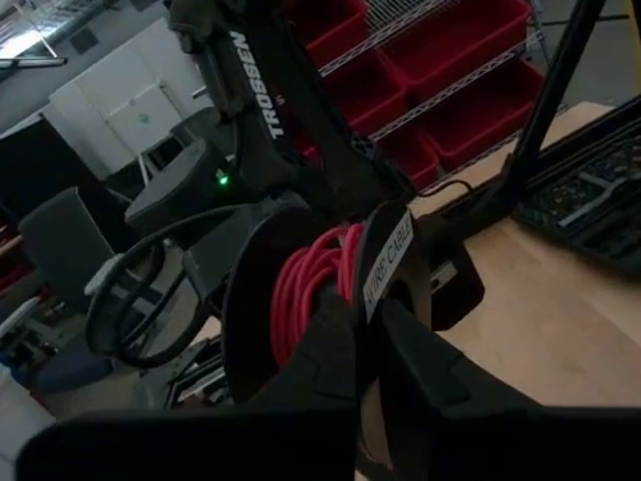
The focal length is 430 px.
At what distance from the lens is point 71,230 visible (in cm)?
195.6

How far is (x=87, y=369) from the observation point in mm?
1799

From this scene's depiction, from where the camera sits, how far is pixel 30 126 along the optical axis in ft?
13.59

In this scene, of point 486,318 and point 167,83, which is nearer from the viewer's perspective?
point 486,318

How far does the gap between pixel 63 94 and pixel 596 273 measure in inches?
200.57

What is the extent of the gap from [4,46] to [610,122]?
5.42 metres

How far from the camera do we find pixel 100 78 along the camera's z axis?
435.9 cm

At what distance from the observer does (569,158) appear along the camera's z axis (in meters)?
0.53

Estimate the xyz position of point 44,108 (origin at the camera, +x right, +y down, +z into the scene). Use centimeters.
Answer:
(-275.3, -131.5, 439.6)

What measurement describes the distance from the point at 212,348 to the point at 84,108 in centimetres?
464.3

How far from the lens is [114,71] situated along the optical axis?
4359 millimetres

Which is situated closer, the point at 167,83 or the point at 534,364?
the point at 534,364

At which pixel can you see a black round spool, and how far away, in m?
(257, 301), 0.123 m

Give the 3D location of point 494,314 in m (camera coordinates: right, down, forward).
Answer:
(0.169, 0.072, 0.411)

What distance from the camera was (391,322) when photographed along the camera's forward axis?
88 millimetres

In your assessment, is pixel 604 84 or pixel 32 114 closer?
pixel 604 84

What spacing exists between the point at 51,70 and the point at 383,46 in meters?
4.19

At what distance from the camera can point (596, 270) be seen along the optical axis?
38.4cm
